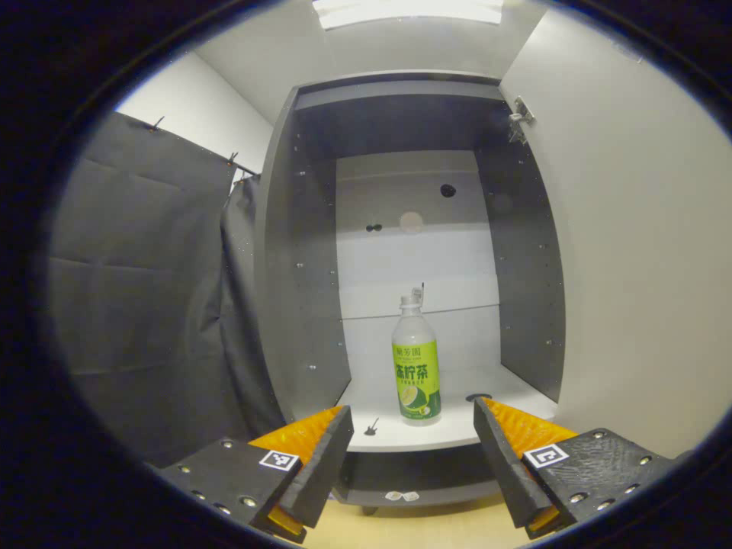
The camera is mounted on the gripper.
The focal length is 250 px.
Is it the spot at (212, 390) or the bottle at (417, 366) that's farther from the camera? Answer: The spot at (212, 390) is more distant.
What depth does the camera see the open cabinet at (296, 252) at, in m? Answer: Roughly 0.381 meters from the viewpoint.
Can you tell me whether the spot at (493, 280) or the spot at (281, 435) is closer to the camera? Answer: The spot at (281, 435), by the look of it.
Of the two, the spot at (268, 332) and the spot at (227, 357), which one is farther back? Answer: It's the spot at (227, 357).
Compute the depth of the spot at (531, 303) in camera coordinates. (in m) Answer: I'd estimate 0.372 meters.
